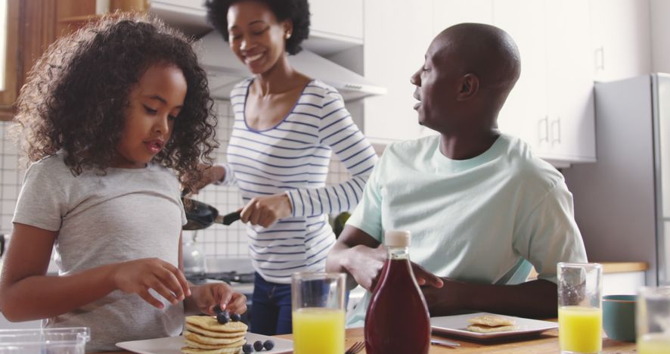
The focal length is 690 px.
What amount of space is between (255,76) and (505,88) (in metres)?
0.92

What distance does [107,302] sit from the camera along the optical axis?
3.83ft

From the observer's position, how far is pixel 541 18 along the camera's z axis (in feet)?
12.8

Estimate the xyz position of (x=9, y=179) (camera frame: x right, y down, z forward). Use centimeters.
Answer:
(-125, 1, 262)

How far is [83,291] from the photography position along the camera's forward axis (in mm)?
1050

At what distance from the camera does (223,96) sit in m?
3.06

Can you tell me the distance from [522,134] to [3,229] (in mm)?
2573

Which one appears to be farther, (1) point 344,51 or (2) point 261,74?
(1) point 344,51

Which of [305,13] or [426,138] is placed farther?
[305,13]

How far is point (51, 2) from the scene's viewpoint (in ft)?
9.06

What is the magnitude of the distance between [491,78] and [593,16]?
2.97 m

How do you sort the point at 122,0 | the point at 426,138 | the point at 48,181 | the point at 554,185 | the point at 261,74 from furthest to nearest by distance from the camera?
1. the point at 122,0
2. the point at 261,74
3. the point at 426,138
4. the point at 554,185
5. the point at 48,181

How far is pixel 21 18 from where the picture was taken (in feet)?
9.05

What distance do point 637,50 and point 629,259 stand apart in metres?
1.35

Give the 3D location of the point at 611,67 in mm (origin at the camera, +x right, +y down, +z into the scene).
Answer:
(1664, -659, 4221)

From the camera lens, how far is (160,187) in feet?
4.28

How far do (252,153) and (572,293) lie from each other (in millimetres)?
1182

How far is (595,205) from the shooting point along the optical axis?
4096 mm

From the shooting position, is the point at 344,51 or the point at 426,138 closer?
the point at 426,138

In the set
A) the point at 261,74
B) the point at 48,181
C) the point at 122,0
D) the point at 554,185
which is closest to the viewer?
the point at 48,181

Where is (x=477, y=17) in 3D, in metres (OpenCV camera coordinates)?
(0.74, -0.84, 3.63)

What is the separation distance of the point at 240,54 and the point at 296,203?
552 mm

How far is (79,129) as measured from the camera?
125cm
